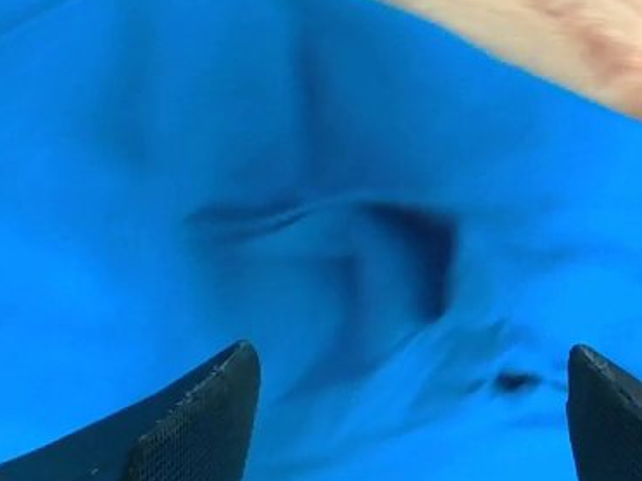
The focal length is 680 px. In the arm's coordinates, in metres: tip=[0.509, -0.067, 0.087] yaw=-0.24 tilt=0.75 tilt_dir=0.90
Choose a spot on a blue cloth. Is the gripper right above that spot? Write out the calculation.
Blue cloth: at (145, 147)
Spot straight below the gripper: (338, 303)
Error right in the image ≈ -0.053 m
Error up in the image ≈ 0.047 m
Image right, in the arm's axes = (cos(yaw), sin(yaw)) = (cos(-0.24), sin(-0.24)) = (0.971, -0.238)
Image up, in the arm's axes = (-sin(yaw), cos(yaw)) = (0.238, 0.971)
Move = error right * image right + error up * image up = -0.053 * (0.971, -0.238) + 0.047 * (0.238, 0.971) = (-0.040, 0.058) m
Goal = tip + move = (0.509, -0.067) + (-0.040, 0.058) = (0.469, -0.009) m
Distance to move = sqrt((-0.040)^2 + 0.058^2) = 0.070 m
Lined up (within 0.02 m)? 0.070 >= 0.02, so no
